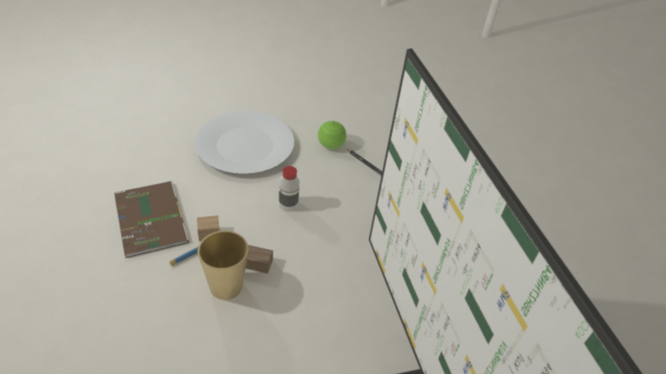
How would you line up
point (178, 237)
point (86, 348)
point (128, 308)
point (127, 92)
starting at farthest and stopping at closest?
point (127, 92), point (178, 237), point (128, 308), point (86, 348)

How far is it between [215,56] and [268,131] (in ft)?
1.30

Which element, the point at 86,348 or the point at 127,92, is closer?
the point at 86,348

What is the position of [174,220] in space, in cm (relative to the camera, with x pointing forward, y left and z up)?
(108.8, 32.5, -6.8)

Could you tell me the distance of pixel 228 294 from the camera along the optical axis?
962mm

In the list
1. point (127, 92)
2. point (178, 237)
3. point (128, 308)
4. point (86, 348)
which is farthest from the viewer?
point (127, 92)

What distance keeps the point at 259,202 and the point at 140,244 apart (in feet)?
0.85

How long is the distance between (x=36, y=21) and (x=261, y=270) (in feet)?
3.94

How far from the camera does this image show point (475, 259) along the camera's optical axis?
575mm

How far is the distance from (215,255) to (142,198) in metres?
0.26

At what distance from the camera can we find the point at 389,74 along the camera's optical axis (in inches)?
62.40

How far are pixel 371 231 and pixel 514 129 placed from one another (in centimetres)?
70.2

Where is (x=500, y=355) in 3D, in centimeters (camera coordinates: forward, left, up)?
(55.0, -17.1, -17.2)

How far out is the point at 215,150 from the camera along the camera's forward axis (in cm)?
126.1

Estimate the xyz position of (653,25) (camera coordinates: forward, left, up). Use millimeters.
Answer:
(1984, -1191, 599)

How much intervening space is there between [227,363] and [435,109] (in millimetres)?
551

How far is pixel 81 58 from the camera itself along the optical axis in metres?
1.51

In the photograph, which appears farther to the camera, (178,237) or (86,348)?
(178,237)

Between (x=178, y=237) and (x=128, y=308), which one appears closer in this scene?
(x=128, y=308)

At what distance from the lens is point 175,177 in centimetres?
119.2

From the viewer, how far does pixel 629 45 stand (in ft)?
6.08

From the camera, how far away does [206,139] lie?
1.28 metres

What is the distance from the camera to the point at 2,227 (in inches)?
41.31
